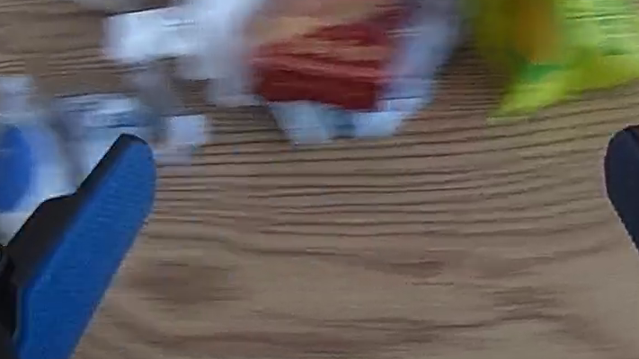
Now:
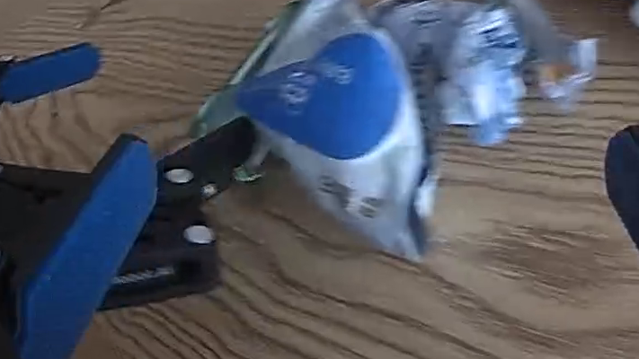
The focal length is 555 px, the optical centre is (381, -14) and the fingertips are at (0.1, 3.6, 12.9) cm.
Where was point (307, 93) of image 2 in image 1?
out of view
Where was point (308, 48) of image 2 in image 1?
out of view
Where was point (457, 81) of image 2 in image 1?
[78, 152]
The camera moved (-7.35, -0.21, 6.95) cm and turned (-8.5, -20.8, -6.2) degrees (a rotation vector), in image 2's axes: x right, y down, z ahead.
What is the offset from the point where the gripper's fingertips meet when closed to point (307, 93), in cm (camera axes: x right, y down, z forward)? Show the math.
In image 1: out of view, so can't triangulate
Depth by eye ≈ 17.5 cm
Right of the camera = (x - centre x) * depth / focal length = (307 - 381) * 17.5 / 555 = -2.3 cm
Down from the camera = (y - centre y) * depth / focal length = (93 - (-14)) * 17.5 / 555 = 3.4 cm
From the fingertips = (right, down, depth) - fingertips = (-2.3, 3.4, 17.5) - (0.1, 3.6, 12.9) = (-2.4, -0.2, 4.6) cm
Would the fingertips close on that exact spot? no
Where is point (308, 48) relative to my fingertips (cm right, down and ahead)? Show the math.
In image 1: out of view, so can't triangulate
Depth by eye ≈ 21.0 cm
Right of the camera = (x - centre x) * depth / focal length = (308 - 381) * 21.0 / 555 = -2.8 cm
Down from the camera = (y - centre y) * depth / focal length = (48 - (-14)) * 21.0 / 555 = 2.3 cm
From the fingertips = (right, down, depth) - fingertips = (-2.8, 2.3, 21.0) - (0.1, 3.6, 12.9) = (-2.9, -1.3, 8.1) cm
Would the fingertips close on that exact spot? no
